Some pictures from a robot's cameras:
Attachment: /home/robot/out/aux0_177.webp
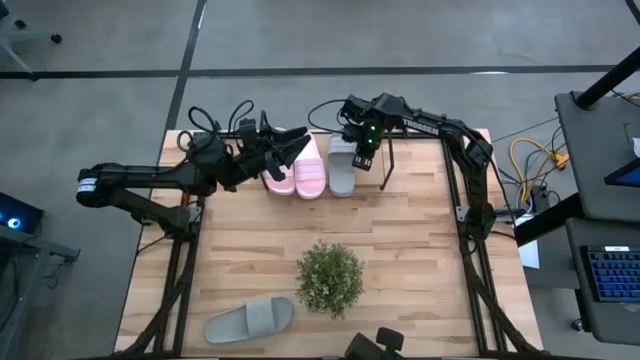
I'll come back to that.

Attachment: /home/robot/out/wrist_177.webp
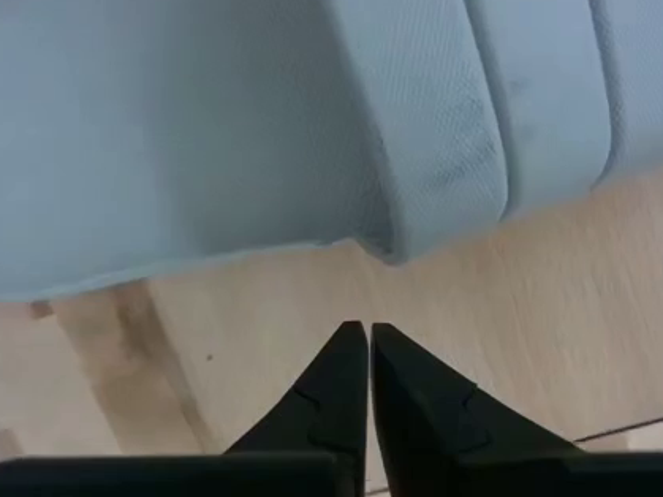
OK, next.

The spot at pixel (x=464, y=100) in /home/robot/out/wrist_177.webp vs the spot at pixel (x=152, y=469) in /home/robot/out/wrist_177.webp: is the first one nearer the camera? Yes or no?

No

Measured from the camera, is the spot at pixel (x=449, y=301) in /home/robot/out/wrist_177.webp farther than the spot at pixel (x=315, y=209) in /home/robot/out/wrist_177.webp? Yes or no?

Yes

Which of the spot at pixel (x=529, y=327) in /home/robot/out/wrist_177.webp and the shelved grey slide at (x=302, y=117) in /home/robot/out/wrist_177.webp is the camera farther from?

spot at pixel (x=529, y=327) in /home/robot/out/wrist_177.webp

